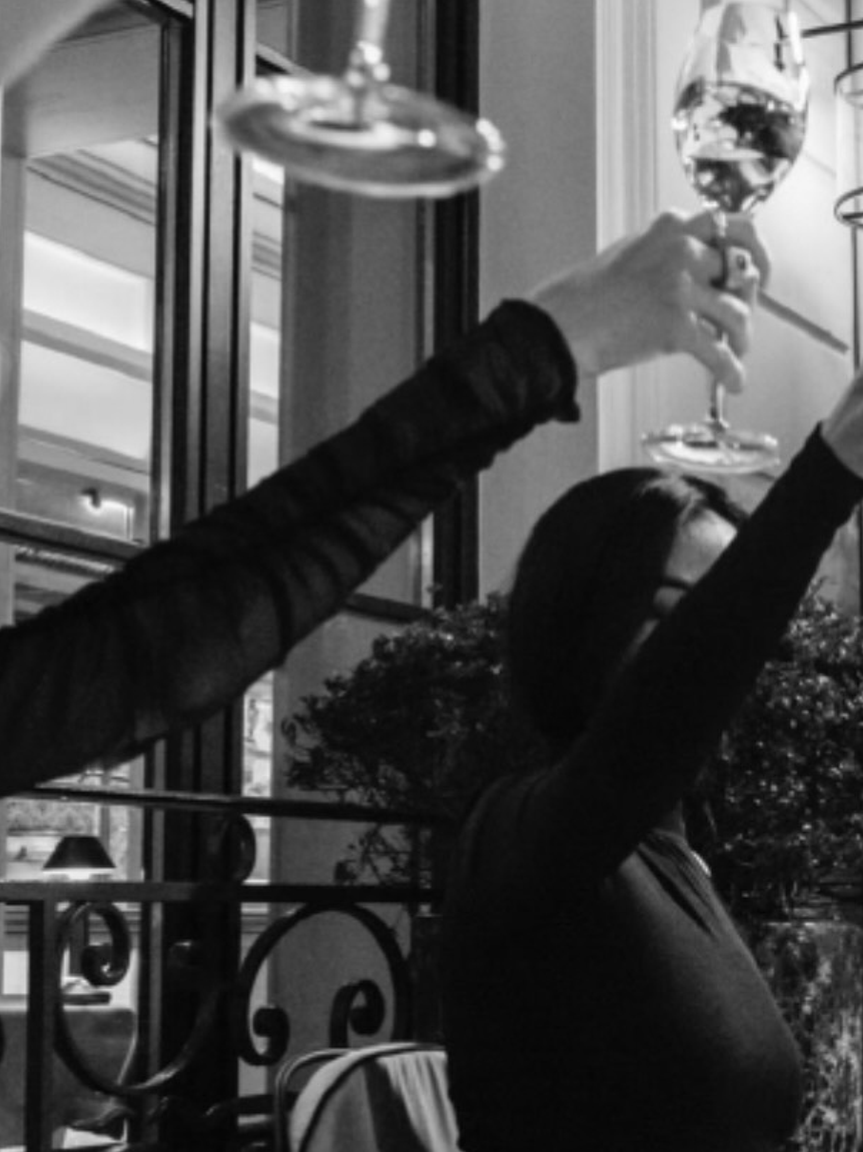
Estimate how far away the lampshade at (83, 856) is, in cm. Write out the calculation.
Edge pixels: (42, 866), (116, 866)
True span ≈ 9.5 cm
Span in pixels = 116 − 42 = 74 px
Focal length ≈ 2340 px
Depth = focal length × true span ÷ span in pixels = 2340 × 9.5 ÷ 74 = 300.4 cm
